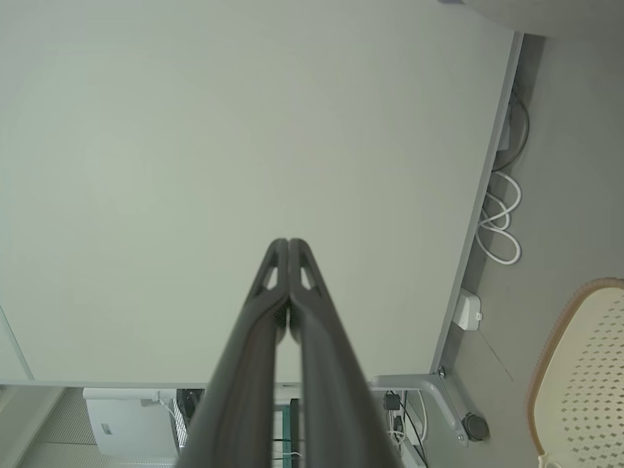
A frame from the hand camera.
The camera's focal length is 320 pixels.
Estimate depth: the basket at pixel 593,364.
43.0 cm
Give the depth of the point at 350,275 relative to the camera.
78.0 cm
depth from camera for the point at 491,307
79.7 cm
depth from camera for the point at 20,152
58.4 cm
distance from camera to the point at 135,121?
58.5 cm
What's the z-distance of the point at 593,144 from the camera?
52.5 cm
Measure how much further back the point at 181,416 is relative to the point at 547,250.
36.5 cm
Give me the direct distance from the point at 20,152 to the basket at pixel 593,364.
103.4 cm
